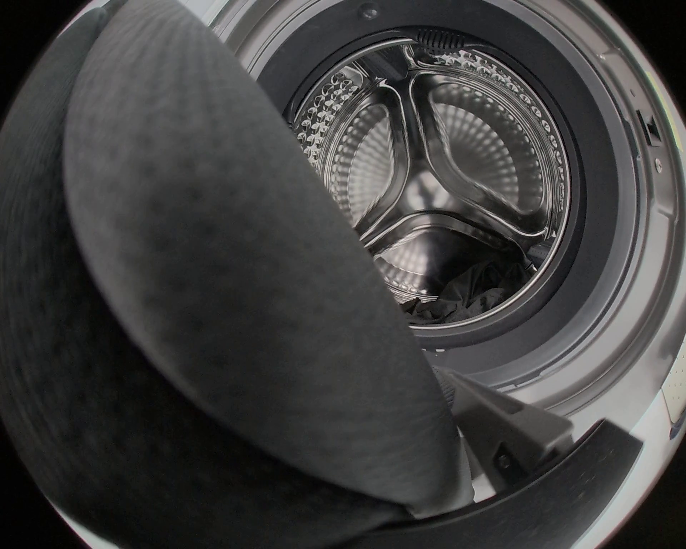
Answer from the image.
distance from camera to the spot at column 415, row 292: 43 centimeters
the spot at column 373, row 197 distance from lens: 38 centimeters
farther of the spot at column 366, row 187 and the spot at column 473, row 163: the spot at column 366, row 187
the spot at column 498, row 380 vs the spot at column 358, row 135 closest: the spot at column 498, row 380
the spot at column 424, row 130 distance from lens: 27 centimeters
